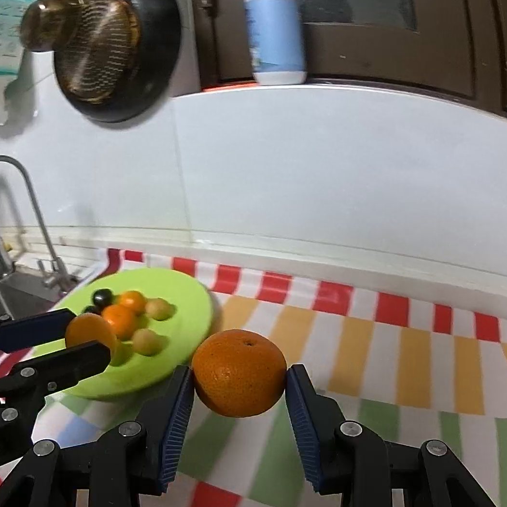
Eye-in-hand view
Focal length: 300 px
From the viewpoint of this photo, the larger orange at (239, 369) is 11.1 cm away.
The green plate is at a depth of 31.1 cm.
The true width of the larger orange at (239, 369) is 3.6 cm.
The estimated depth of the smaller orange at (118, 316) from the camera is 30.1 cm.
